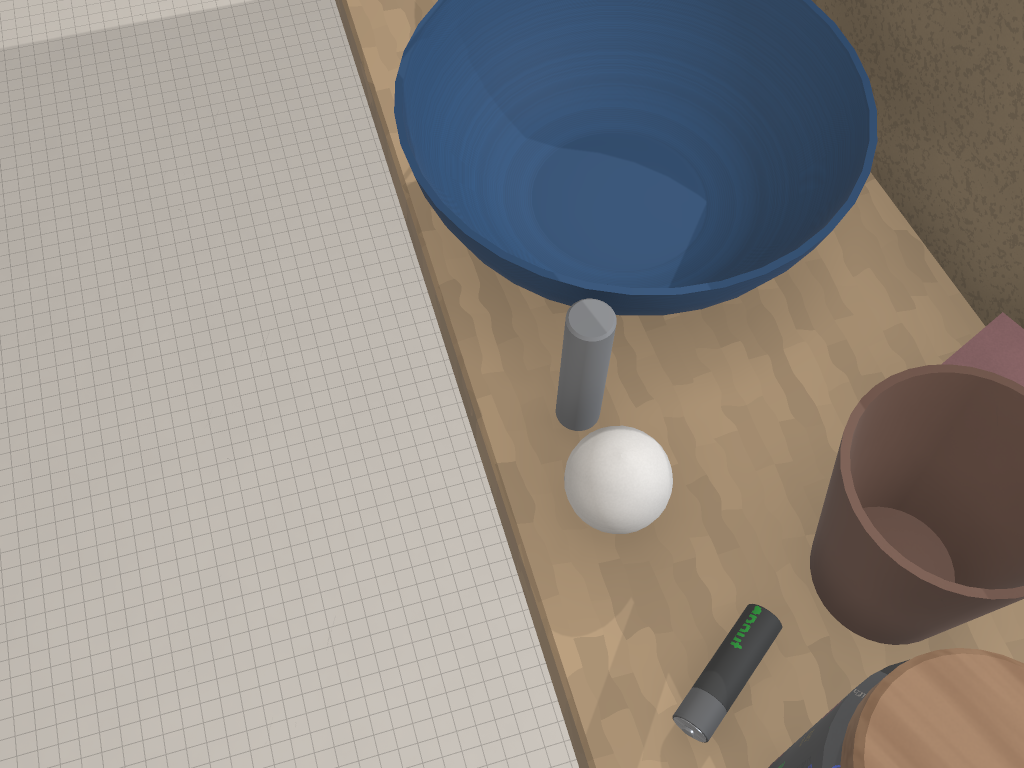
(1) Okay, pixel x=930, y=708 versus the cylinder at x=584, y=363: which one's closer to the camera?
Solution: pixel x=930, y=708
(2) Which sits closer to the camera, the battery at x=727, y=673 or pixel x=35, y=699, in this frame?
Solution: The battery at x=727, y=673 sits closer.
(3) pixel x=920, y=331 vs pixel x=531, y=708, which is further away
Solution: Looks like pixel x=531, y=708.
(4) Is the ball at x=618, y=479 less than 37 inches out from the lens? Reply YES or NO.
Solution: YES.
